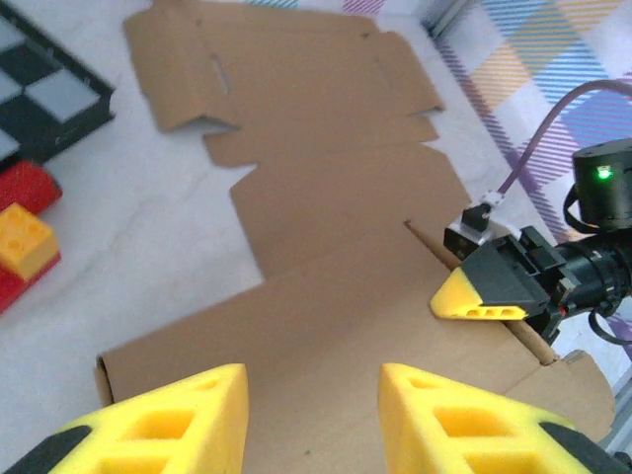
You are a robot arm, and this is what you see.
**closer one? the spot at (413, 418) / the box seen at (326, 286)
Reply in plain English.**
The nearer one is the spot at (413, 418).

**distance camera the spot at (429, 219)
A rough figure will do. Reply in plain English.**
Depth: 0.52 metres.

**How far back from the lens is the spot at (323, 115)? A rough figure will do. Reply in plain English.**
Estimated at 0.52 metres.

**I'd like the distance from the camera to the spot at (466, 168). A rough figure will do. Reply in plain English.**
0.61 metres or so.

**For this image, determine the depth of the spot at (259, 31). A rough figure will do. Reply in plain English.**
0.53 metres.

